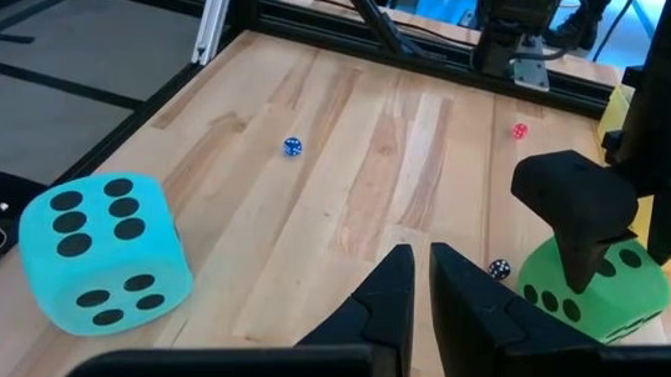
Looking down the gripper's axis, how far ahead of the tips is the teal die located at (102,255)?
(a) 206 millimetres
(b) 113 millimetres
b
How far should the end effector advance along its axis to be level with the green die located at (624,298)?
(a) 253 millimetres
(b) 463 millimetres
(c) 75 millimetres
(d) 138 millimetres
d
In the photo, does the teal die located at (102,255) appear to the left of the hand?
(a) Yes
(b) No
a
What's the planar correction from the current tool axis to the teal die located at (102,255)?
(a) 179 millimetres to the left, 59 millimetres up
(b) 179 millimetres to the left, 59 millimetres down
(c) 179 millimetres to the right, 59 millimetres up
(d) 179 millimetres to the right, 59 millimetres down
b
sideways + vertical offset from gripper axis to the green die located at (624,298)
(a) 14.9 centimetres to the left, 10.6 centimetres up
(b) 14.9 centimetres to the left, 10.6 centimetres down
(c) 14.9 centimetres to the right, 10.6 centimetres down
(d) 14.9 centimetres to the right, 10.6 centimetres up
c
